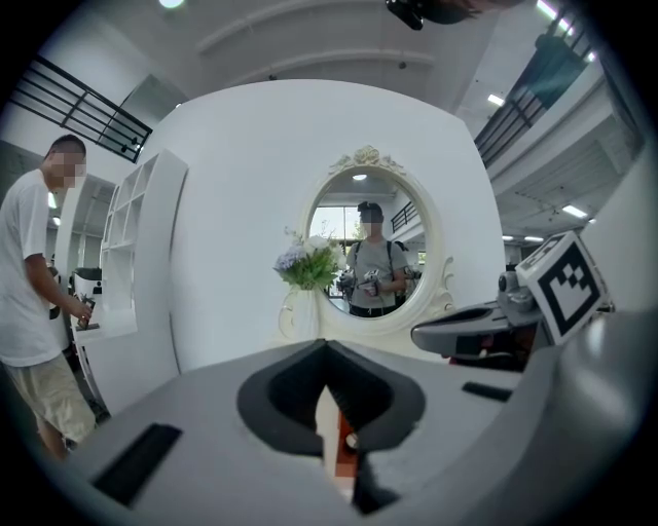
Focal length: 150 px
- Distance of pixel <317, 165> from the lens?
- The z-distance from the camera to pixel <317, 165> is 60.2 cm.
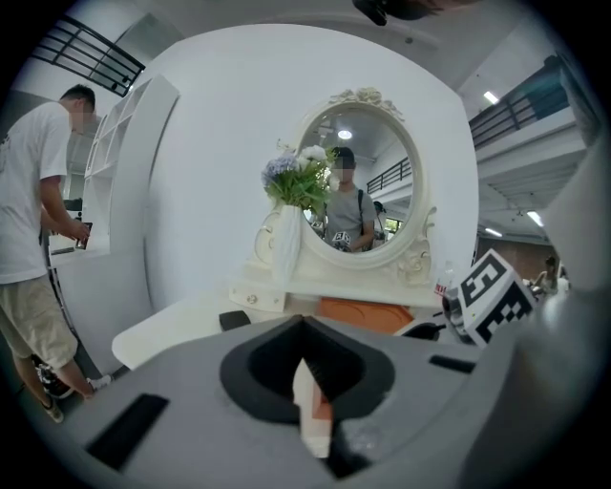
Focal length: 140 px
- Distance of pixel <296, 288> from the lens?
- The z-distance from the camera to pixel <296, 288> is 37.2 cm.
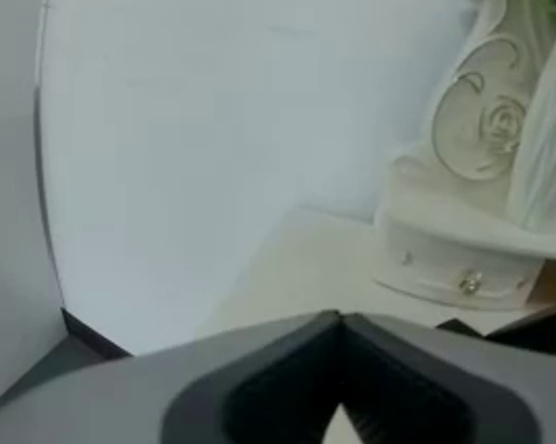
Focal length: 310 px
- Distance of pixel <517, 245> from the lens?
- The z-distance from the camera to pixel <517, 245> is 24.1 cm.
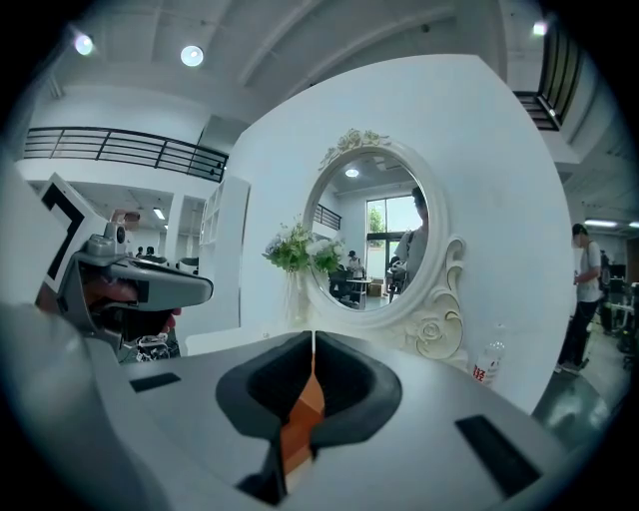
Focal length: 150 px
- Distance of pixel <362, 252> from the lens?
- The z-distance from the camera to pixel <362, 252> is 51.4 cm.
